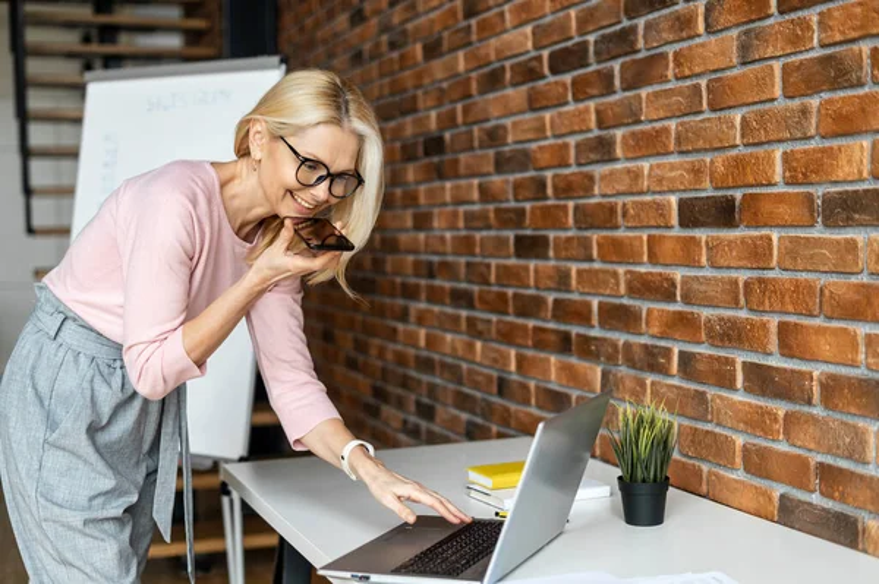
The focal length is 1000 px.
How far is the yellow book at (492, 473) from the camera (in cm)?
186.7
